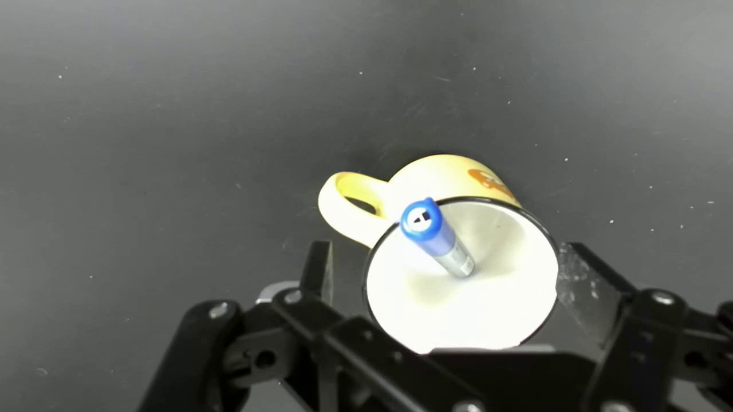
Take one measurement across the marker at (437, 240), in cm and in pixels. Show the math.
Actual size ≈ 1.6 cm
Edges: (423, 250), (454, 230)
Size in the image = √((454 − 423)² + (250 − 230)²) = 37 px
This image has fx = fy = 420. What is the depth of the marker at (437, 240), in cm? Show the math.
Depth = focal length × actual size / size in the image = 420 × 1.6 / 37 = 18.2 cm
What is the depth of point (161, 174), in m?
0.281
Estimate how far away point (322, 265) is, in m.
0.135
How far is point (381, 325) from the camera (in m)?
0.207
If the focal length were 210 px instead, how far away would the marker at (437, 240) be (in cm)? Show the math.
Depth = focal length × actual size / size in the image = 210 × 1.6 / 37 = 9.1 cm
